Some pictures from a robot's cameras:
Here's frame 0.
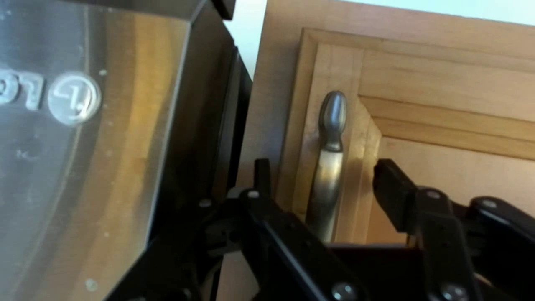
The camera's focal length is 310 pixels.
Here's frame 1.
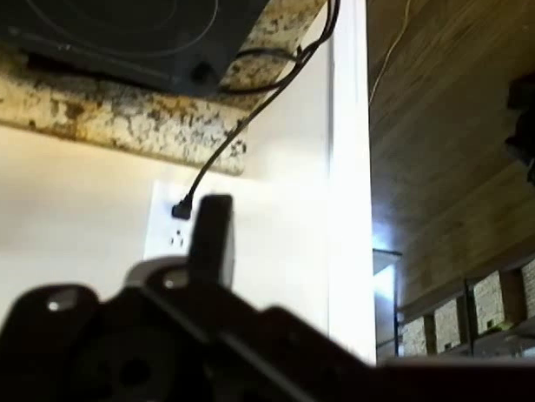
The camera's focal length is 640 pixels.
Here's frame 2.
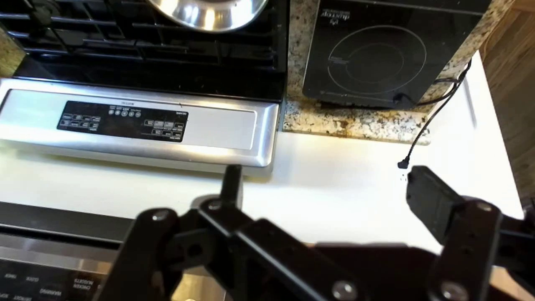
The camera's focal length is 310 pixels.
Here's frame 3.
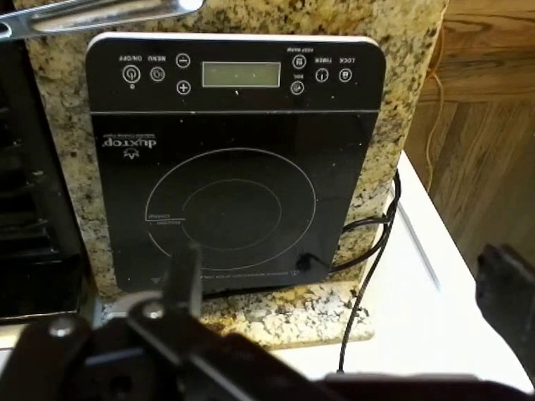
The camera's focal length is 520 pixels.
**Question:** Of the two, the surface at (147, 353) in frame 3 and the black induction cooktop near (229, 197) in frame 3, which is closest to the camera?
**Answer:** surface at (147, 353) in frame 3

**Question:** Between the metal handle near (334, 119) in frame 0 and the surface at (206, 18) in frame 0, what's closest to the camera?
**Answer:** surface at (206, 18) in frame 0

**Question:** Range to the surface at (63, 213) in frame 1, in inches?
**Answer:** 31.6

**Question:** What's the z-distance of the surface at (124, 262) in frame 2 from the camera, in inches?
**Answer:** 3.4

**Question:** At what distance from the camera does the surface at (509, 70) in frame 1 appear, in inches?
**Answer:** 89.9

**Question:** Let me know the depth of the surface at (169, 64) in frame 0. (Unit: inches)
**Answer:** 4.1

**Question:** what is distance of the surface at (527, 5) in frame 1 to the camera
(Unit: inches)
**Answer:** 78.6

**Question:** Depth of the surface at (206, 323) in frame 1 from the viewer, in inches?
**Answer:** 4.1

